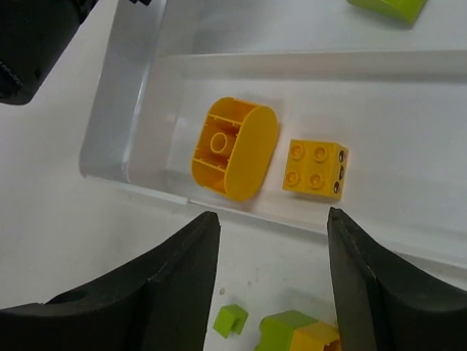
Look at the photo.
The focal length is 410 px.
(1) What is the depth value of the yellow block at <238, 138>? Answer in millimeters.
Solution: 241 millimeters
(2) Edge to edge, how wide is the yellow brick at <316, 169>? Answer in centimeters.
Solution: 3.5 centimeters
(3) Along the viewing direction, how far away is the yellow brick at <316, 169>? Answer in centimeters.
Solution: 23.7 centimeters
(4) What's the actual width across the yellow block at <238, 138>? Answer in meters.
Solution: 0.048 meters
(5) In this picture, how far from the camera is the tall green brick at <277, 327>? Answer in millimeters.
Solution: 224 millimeters
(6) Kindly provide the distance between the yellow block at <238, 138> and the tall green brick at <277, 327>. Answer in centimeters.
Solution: 11.0 centimeters
